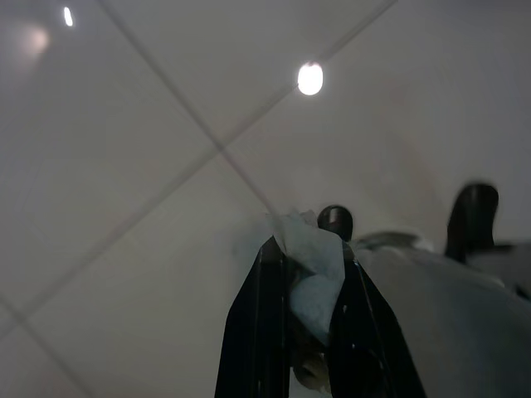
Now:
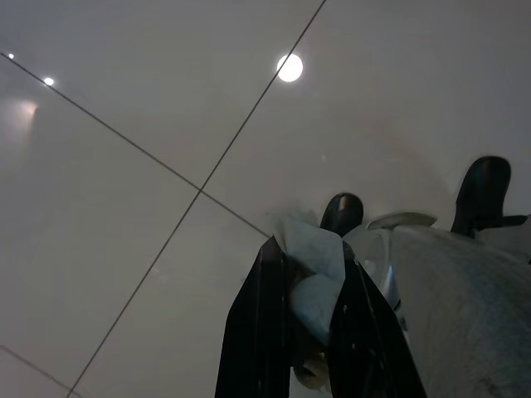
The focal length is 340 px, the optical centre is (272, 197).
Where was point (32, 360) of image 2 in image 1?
out of view
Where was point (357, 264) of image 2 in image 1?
on the gripper
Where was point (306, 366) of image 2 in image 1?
on the gripper
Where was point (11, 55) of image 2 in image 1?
out of view
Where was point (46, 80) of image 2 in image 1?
out of view
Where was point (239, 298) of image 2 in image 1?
on the gripper
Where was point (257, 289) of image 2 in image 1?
on the gripper
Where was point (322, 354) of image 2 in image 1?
on the gripper
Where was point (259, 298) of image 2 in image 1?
on the gripper
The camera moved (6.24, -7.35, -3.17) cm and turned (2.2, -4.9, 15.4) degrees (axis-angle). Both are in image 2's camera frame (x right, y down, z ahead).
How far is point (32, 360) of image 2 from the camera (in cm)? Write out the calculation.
Match in image 1: out of view, so can't triangulate
Depth: about 71.5 cm
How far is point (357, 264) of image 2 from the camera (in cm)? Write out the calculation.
Match in image 1: it moves with the camera, so can't triangulate
Depth: about 8.3 cm
